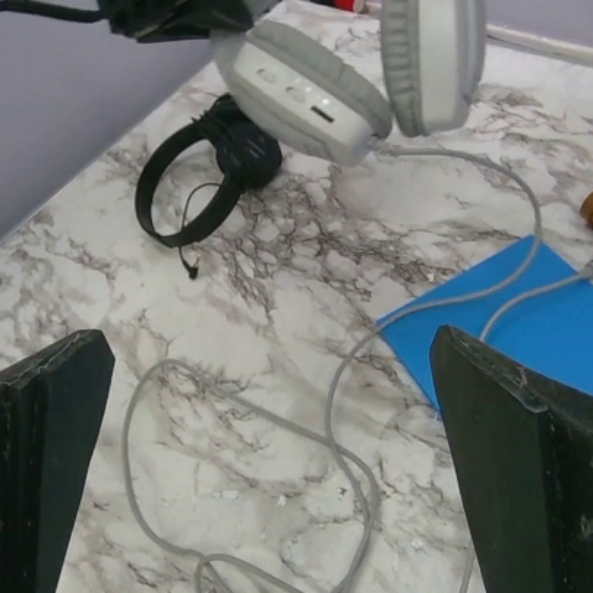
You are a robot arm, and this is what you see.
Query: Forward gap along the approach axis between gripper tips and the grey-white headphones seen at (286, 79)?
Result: 8.8 inches
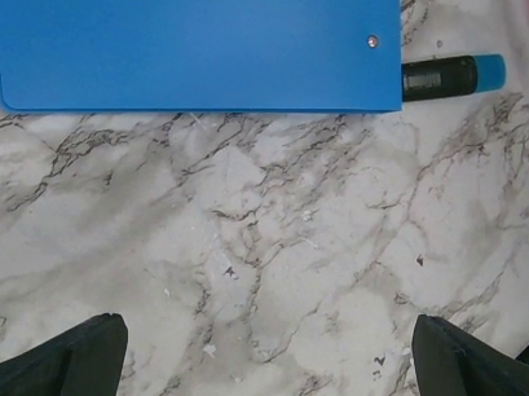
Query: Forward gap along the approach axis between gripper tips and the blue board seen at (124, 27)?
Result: 6.5 inches
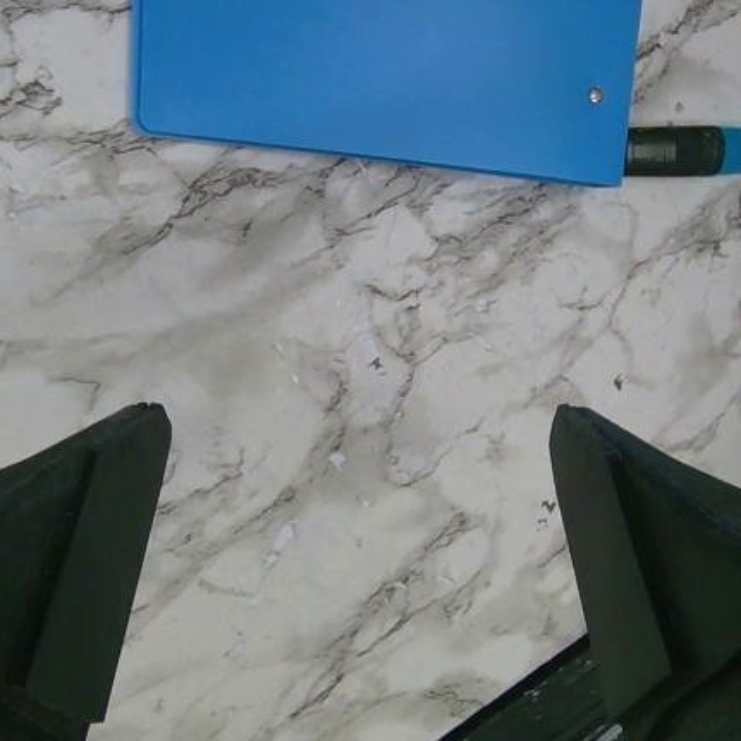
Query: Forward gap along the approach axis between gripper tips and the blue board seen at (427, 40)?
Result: 7.7 inches
